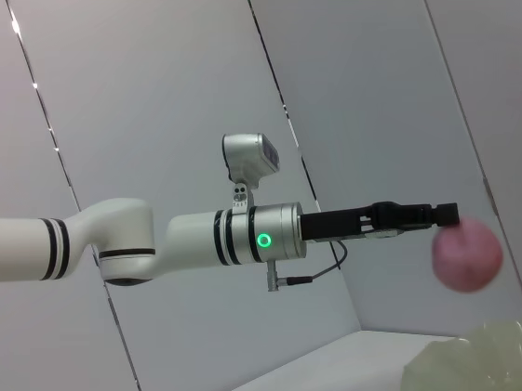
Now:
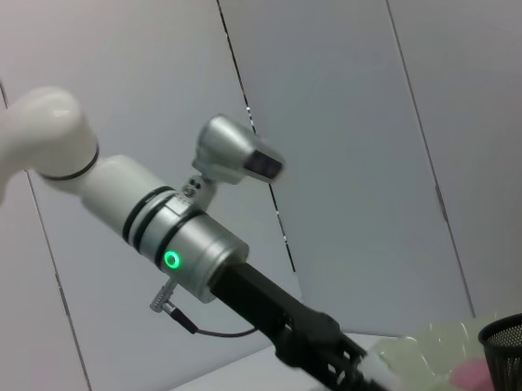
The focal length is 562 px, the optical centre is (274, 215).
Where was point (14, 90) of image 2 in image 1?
[54, 105]
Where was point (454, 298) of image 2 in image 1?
[509, 295]
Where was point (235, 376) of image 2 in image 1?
[284, 380]
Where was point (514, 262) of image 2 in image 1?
out of view
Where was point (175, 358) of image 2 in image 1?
[223, 363]
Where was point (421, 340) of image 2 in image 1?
[474, 342]
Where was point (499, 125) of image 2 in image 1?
out of view
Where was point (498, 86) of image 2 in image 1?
out of view
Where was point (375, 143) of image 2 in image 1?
[416, 136]
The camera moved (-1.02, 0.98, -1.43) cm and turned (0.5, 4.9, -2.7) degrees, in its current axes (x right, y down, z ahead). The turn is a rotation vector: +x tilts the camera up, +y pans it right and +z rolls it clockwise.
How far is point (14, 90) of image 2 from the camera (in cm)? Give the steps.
In image 1: (54, 105)
Lens distortion: small
Corrected for the turn = (54, 105) rotated by (-0.5, -4.9, 2.7) degrees = (3, 94)
Parallax in x = 3 − 14 = -11 px
Pixels from centre = 3 − 274 = -271 px
Depth = (focal length × move right − pixels from centre × move ahead) / parallax = (562 × (-1.02) − (-271) × (-1.43)) / (-11) = (-573.24 − 387.53) / (-11) = -960.77 / (-11) = 87.3 cm
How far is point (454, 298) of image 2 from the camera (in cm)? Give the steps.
In image 1: (509, 295)
Lens distortion: small
Corrected for the turn = (509, 295) rotated by (-0.5, -4.9, 2.7) degrees = (451, 307)
Parallax in y = 307 − 298 = 9 px, too small to triangulate
Estimated depth ≈ 74.3 cm
